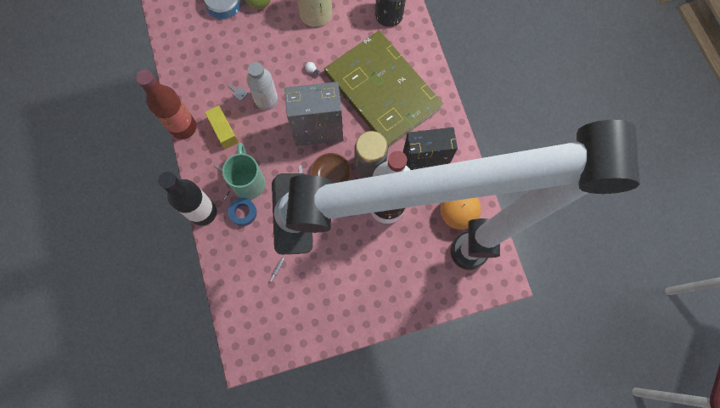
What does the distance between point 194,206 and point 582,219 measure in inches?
60.19

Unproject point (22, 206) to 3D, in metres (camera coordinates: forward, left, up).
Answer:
(2.053, 1.250, -0.008)

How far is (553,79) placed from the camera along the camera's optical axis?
7.226 ft

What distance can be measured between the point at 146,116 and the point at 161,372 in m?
0.959

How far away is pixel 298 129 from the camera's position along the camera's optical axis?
1.126m

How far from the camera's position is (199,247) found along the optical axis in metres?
1.156

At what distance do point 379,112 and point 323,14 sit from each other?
26.0cm

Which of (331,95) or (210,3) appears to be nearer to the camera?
(331,95)

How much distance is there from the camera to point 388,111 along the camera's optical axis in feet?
3.969

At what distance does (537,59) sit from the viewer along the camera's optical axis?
7.296 ft

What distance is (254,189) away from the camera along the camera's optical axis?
1.133 m

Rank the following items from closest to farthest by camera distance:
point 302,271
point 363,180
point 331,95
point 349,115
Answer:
point 363,180 < point 331,95 < point 302,271 < point 349,115

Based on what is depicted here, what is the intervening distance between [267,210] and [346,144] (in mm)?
224

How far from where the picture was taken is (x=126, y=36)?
2.234m

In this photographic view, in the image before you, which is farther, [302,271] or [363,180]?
[302,271]

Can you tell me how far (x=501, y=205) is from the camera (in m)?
2.070

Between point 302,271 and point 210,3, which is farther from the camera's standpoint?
point 210,3

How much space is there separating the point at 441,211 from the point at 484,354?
3.215 ft

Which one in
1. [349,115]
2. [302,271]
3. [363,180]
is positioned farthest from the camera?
[349,115]

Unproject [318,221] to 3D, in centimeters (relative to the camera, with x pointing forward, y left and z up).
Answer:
(69.1, 5.1, -2.2)

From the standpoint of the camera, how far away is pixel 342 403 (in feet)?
6.197

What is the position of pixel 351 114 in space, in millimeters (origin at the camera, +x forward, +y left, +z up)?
(1235, 20, 200)

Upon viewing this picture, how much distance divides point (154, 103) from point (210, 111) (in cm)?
14.9
